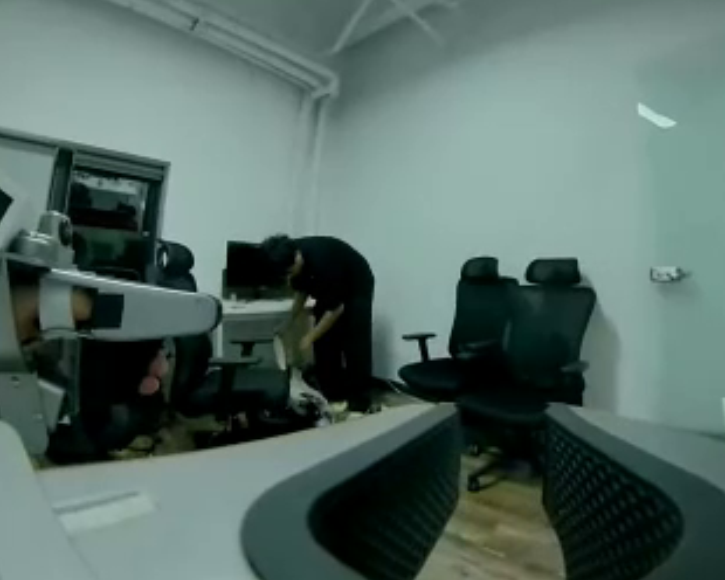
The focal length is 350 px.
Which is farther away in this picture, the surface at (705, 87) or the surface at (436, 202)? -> The surface at (436, 202).
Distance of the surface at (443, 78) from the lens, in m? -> 2.28 m.
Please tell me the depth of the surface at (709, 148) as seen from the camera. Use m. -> 1.01 m.
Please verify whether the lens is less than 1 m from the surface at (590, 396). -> No.
